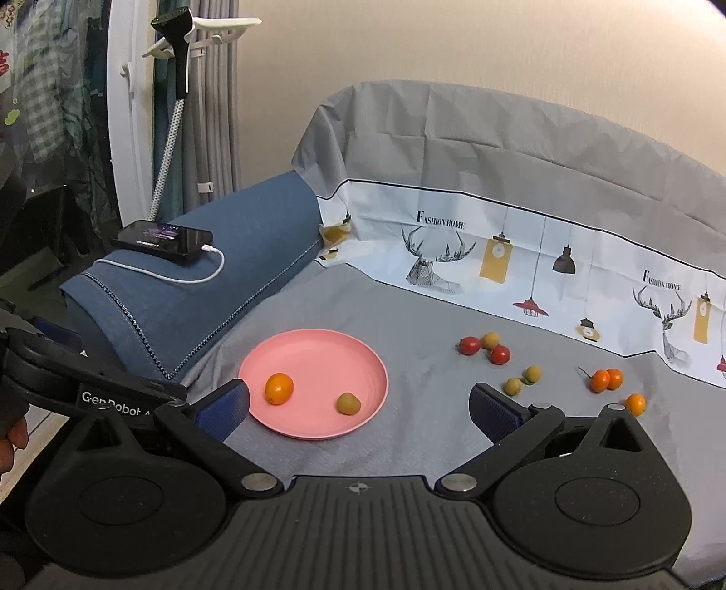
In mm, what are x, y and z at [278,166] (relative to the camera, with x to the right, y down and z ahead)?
(-281, -473, 1080)

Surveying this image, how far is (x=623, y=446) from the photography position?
2.56 inches

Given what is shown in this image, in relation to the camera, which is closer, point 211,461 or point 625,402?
point 211,461

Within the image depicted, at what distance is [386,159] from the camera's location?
75.3 centimetres

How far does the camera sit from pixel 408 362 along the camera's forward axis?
20.15 inches

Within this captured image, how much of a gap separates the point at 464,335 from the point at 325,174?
1.631 feet

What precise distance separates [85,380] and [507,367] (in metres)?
0.541

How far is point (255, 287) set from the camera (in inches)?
22.44

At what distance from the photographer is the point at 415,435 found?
397 millimetres

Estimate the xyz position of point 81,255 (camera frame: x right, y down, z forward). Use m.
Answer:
(-1.803, -0.315, 1.633)

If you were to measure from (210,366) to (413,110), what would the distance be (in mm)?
691

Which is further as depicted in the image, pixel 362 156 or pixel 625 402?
pixel 362 156

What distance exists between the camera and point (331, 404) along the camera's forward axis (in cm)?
42.5

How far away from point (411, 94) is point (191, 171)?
65.3 centimetres

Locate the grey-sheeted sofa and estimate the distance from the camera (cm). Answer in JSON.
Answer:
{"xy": [409, 454], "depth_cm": 37.3}

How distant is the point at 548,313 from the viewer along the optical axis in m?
0.639

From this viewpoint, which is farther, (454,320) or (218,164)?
(218,164)

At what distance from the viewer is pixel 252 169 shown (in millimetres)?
1122
